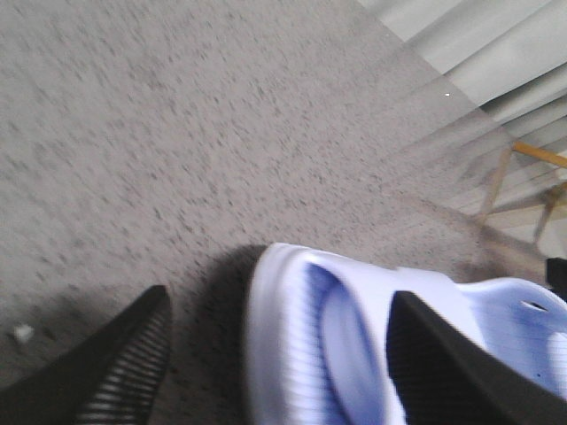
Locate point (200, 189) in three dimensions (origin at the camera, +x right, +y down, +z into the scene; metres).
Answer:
(-0.038, -0.003, 0.199)

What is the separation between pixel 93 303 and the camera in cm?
14.3

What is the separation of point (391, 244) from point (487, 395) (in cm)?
25.2

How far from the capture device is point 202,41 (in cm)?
24.6

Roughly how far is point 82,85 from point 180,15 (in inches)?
3.50

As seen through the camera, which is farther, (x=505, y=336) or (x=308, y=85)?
(x=308, y=85)

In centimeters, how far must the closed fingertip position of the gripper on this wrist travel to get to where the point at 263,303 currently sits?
4.1

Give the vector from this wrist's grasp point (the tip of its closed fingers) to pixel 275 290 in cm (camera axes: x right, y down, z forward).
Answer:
(-0.3, 0.2, 4.2)

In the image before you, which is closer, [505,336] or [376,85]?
[505,336]

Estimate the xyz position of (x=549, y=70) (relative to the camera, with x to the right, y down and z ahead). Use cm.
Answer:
(46.4, -21.8, 77.0)

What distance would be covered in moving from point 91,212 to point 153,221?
25mm

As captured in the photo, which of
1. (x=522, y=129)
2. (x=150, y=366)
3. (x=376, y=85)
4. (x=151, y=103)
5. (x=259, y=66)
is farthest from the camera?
(x=522, y=129)

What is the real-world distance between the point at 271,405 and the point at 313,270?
0.184 feet

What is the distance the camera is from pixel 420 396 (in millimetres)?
94

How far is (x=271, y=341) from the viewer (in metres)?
0.151

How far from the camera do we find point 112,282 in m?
0.150

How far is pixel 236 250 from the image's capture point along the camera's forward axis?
200 mm

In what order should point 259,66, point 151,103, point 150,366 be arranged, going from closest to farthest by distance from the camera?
point 150,366 < point 151,103 < point 259,66

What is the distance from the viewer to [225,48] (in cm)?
26.1

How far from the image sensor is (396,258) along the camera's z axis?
1.035ft

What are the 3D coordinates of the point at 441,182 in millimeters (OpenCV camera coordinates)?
(167, -13, 465)

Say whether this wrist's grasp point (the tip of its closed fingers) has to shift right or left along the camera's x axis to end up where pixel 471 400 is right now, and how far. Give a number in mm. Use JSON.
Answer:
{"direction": "right", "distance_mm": 31}

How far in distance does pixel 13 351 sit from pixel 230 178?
11.9cm

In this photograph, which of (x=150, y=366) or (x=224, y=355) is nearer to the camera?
(x=150, y=366)

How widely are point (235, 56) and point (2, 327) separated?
0.637ft

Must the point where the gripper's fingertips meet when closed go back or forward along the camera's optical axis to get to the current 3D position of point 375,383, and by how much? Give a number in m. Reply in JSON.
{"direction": "forward", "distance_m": 0.043}

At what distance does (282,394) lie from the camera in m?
0.145
